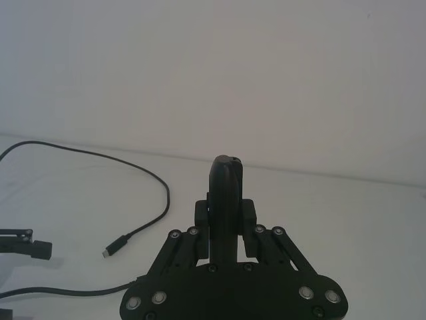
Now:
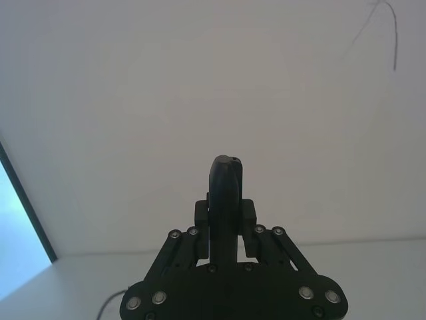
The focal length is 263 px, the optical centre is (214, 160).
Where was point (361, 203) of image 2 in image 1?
[303, 131]
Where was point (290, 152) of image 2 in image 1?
[252, 60]
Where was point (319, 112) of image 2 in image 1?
[295, 21]
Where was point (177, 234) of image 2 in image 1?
on the gripper
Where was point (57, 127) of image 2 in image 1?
out of view
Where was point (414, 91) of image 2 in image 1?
[390, 25]
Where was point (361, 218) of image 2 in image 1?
[297, 147]
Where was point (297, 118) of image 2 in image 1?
[271, 22]
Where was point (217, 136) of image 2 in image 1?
[180, 19]
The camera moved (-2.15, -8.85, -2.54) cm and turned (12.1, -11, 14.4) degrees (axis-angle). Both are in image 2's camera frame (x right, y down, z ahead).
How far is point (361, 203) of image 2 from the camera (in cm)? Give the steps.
Match in image 1: (303, 131)
Lens distortion: small
Without the rotation = (303, 131) rotated by (-12.1, 11, -14.4) degrees = (358, 157)
Shift in y = 157 - 203 = -46 px
Pixels from centre = 157 - 160 = -3 px
Depth = (focal length * move down - pixels from centre * move ahead) / shift = (263 * (-8.85) - (-3) * (-2.54)) / (-46) = (-2327.55 - 7.62) / (-46) = -2335.17 / (-46) = 50.8 cm
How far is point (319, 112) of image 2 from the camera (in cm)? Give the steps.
Match in image 1: (295, 21)
Lens distortion: small
Without the rotation = (295, 21) rotated by (-12.1, 11, -14.4) degrees = (313, 58)
Shift in y = 58 - 112 = -54 px
Pixels from centre = 58 - 160 = -102 px
Depth = (focal length * move down - pixels from centre * move ahead) / shift = (263 * (-8.85) - (-102) * (-2.54)) / (-54) = (-2327.55 - 259.08) / (-54) = -2586.63 / (-54) = 47.9 cm
